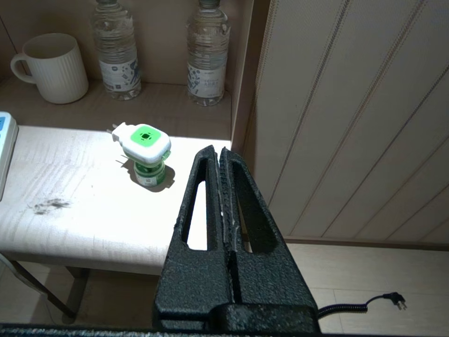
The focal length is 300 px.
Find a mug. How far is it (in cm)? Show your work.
Position in the image: (50, 54)
Opposite edges: (39, 35), (57, 103)
Span in the image = √((57 - 39)² + (103 - 35)²) = 70 px
True span ≈ 11.5 cm
Depth = focal length × true span / span in the image = 300 × 11.5 / 70 = 49.3 cm
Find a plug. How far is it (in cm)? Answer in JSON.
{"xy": [393, 296], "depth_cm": 101.2}
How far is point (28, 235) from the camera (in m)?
0.383
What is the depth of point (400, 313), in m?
0.985
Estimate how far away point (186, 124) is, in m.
0.494
